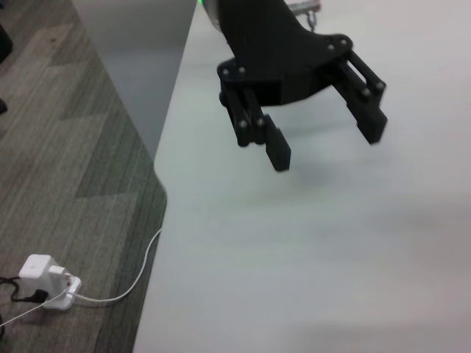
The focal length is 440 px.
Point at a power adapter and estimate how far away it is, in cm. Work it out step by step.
Location: (41, 273)
Edge pixels: (24, 264), (73, 301)
Span in the image = sqrt((73 - 24)**2 + (301 - 264)**2) = 61 px
Physical span ~ 17.0 cm
Depth = focal length * physical span / span in the image = 440 * 17.0 / 61 = 122.6 cm
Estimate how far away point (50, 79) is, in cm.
221.9
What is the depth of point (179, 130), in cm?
47.3
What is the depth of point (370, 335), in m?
0.28
